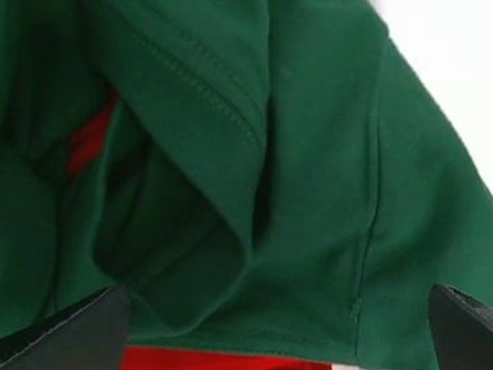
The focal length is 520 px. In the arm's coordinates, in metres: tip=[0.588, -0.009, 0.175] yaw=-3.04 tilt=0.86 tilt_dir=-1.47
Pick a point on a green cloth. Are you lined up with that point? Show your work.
Green cloth: pixel (281, 194)
Spot straight below the gripper: (279, 282)
Offset right in the image: about 0.001 m
Offset up in the image: about 0.030 m
Image right, in the arm's axes = (cos(yaw), sin(yaw)) = (cos(-3.04), sin(-3.04)) = (-0.995, -0.101)
Image up, in the arm's axes = (-sin(yaw), cos(yaw)) = (0.101, -0.995)
Move = offset right * image right + offset up * image up = 0.001 * (-0.995, -0.101) + 0.030 * (0.101, -0.995) = (0.002, -0.030) m
Goal = tip + move = (0.588, -0.009) + (0.002, -0.030) = (0.590, -0.039) m
Distance to move = sqrt(0.002^2 + (-0.030)^2) = 0.030 m
Lined up (within 0.02 m)? 0.030 >= 0.02, so no
